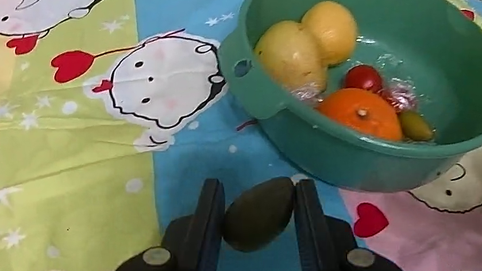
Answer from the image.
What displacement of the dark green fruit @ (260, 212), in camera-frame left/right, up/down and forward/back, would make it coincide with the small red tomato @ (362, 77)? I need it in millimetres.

right 80, then up 55, then forward 165

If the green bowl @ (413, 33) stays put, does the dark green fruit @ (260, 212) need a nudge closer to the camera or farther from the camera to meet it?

farther

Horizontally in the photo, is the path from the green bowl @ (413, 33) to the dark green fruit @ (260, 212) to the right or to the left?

left

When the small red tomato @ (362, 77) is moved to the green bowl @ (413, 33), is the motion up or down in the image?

up

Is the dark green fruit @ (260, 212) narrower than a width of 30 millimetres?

yes

